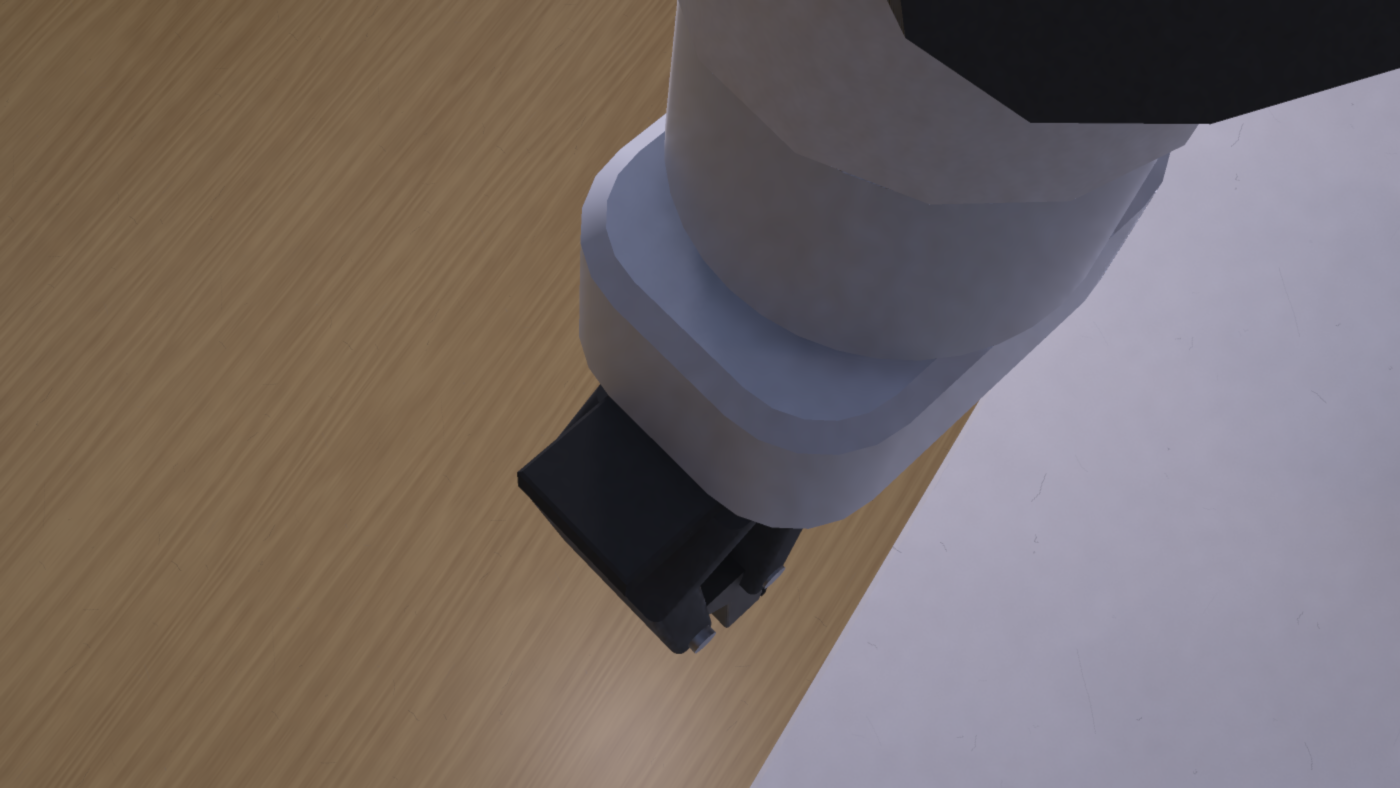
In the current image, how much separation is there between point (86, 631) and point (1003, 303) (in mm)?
1147

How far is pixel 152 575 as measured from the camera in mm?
1227

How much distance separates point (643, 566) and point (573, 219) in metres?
1.16

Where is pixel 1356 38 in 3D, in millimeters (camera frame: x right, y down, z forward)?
(42, -23, 110)

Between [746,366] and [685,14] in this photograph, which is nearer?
[685,14]

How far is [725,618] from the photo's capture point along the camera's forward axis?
11.15 inches

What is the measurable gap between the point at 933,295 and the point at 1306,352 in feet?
1.58

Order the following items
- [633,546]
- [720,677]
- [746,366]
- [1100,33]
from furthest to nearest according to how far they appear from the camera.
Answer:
[720,677] > [633,546] > [746,366] > [1100,33]

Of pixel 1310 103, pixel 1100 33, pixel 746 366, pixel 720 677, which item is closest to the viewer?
pixel 1100 33

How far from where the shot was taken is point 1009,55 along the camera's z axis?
3.81 inches

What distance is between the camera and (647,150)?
0.20 m

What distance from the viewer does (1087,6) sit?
0.311ft

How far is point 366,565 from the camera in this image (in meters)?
1.23

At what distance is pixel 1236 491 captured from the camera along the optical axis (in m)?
0.59

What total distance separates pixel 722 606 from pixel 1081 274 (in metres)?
0.10

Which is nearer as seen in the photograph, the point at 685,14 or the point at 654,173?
the point at 685,14

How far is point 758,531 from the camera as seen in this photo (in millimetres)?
247

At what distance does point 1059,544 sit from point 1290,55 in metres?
0.48

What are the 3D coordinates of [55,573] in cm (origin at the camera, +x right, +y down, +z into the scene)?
(-46.5, 12.9, 122.6)

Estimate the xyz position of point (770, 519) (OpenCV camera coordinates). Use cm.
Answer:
(0.9, 1.5, 20.8)

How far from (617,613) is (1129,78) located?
44.74 inches

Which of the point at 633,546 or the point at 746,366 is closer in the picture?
the point at 746,366

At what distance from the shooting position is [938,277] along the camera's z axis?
0.551 ft
